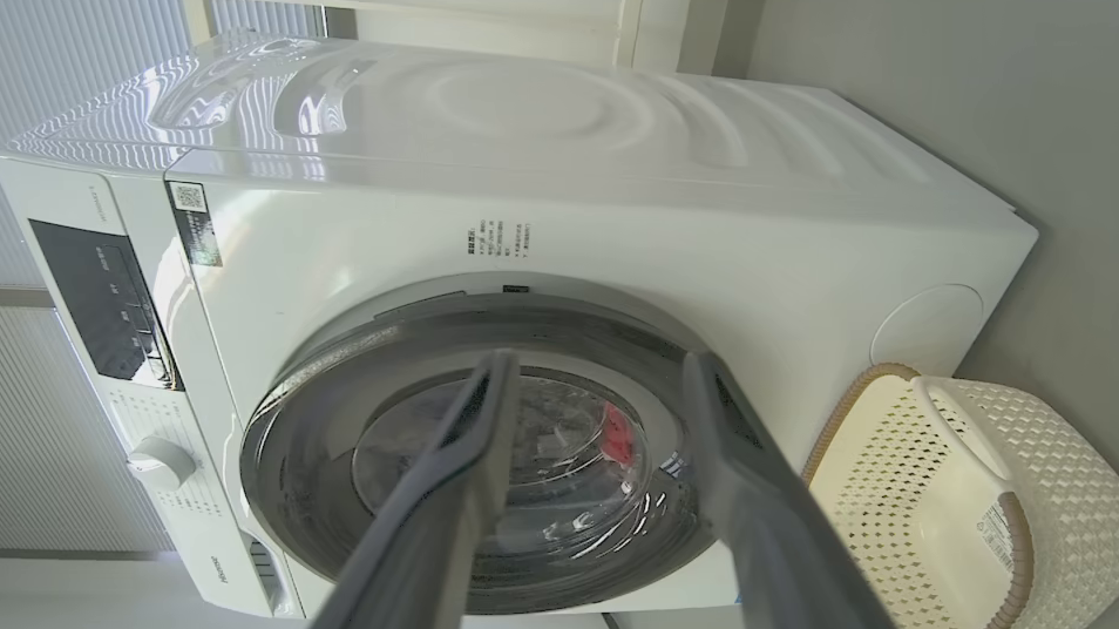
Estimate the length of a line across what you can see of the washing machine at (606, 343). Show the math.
Actual span ≈ 78.8 cm
Opposite edges: (59, 316), (958, 361)
Apparent span = √((958 - 59)² + (361 - 316)²) = 900 px
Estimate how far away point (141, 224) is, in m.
0.398
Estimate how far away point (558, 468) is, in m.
0.699
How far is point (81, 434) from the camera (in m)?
1.766
